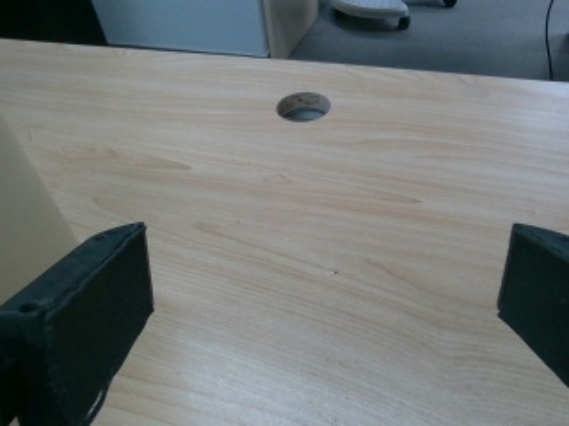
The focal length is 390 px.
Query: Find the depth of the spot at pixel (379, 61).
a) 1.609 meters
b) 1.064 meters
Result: a) 1.609 meters
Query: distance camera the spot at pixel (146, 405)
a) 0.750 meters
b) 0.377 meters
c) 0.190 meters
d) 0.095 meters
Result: c) 0.190 meters
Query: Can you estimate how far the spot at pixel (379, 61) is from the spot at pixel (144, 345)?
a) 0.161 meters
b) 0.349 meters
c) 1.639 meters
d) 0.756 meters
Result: c) 1.639 meters
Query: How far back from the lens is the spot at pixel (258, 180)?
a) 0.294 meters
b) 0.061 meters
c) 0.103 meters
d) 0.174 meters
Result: a) 0.294 meters
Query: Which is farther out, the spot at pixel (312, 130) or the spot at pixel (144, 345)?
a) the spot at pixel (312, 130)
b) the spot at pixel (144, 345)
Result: a) the spot at pixel (312, 130)
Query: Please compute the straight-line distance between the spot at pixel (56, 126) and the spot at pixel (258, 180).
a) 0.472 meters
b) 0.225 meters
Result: b) 0.225 meters
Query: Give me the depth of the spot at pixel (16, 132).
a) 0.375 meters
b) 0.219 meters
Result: a) 0.375 meters
